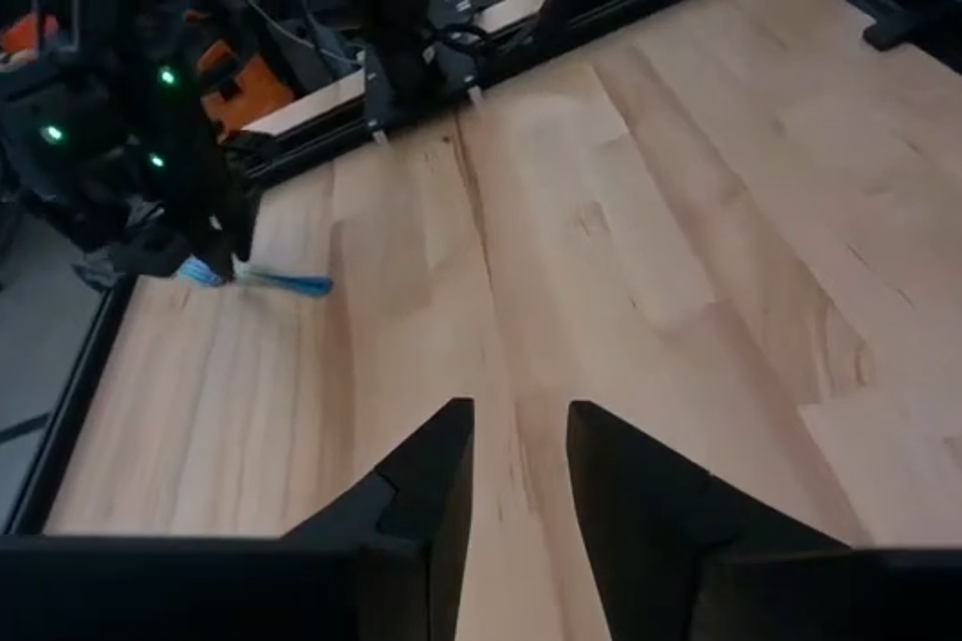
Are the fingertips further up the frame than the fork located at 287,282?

no

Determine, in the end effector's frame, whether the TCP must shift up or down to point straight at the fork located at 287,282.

down

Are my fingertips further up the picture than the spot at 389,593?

yes

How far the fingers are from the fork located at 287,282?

44.9 cm

